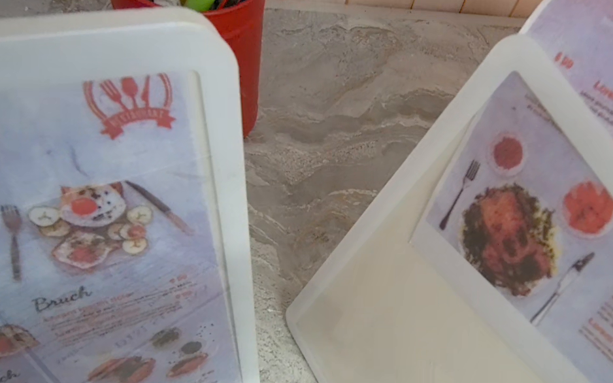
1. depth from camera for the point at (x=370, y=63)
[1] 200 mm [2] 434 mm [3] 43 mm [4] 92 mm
[2]
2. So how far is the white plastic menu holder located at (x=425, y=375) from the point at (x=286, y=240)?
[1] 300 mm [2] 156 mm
[2]
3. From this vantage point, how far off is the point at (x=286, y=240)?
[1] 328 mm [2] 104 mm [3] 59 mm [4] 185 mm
[1]
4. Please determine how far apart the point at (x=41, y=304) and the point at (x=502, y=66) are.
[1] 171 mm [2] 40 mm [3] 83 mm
[1]
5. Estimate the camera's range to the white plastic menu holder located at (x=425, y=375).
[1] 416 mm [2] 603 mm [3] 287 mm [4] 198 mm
[4]
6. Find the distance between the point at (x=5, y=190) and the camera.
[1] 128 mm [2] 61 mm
[1]
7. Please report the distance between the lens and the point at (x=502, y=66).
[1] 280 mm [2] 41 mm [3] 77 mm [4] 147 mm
[4]
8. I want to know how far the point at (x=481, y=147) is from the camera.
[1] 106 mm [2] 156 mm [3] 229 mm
[2]
